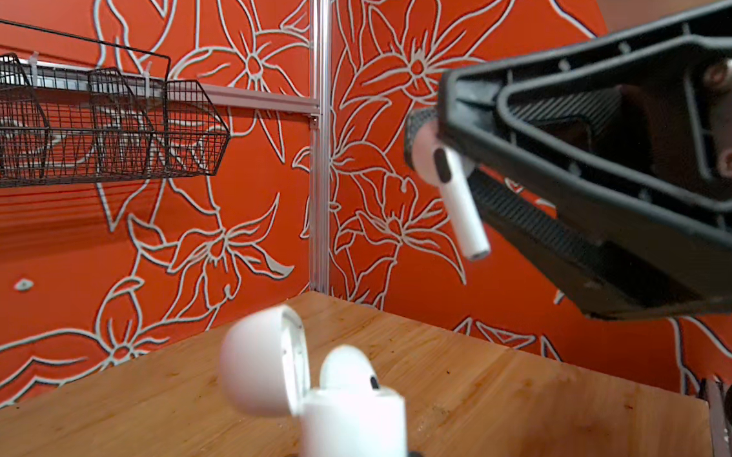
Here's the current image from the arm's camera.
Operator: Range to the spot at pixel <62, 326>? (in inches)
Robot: It's roughly 23.9 in from the lens.
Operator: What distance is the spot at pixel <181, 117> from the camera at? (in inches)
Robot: 27.4 in or so.
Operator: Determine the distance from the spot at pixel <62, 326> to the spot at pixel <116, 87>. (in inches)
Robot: approx 13.0 in
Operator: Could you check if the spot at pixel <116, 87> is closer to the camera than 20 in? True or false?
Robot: false
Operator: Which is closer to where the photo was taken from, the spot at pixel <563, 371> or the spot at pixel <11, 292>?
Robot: The spot at pixel <11, 292> is in front.
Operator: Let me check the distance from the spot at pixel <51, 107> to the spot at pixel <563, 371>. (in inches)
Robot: Roughly 31.6 in in a straight line.
